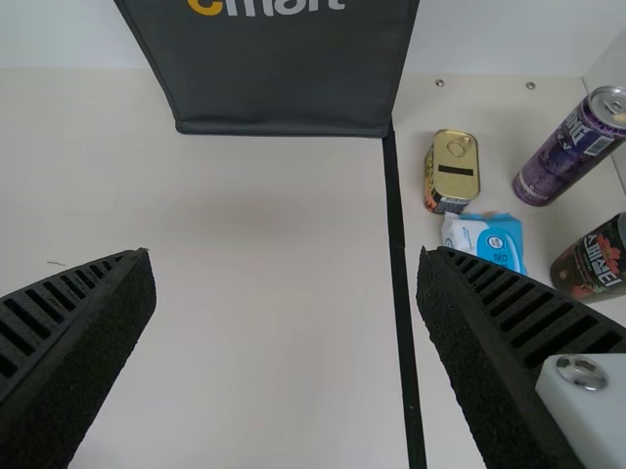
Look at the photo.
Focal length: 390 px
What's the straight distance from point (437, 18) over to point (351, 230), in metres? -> 0.323 m
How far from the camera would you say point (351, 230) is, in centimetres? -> 48.4 cm
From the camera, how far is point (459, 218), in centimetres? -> 45.9 cm
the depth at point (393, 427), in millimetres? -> 390 mm
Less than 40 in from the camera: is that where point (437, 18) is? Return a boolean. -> true
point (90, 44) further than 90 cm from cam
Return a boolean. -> false
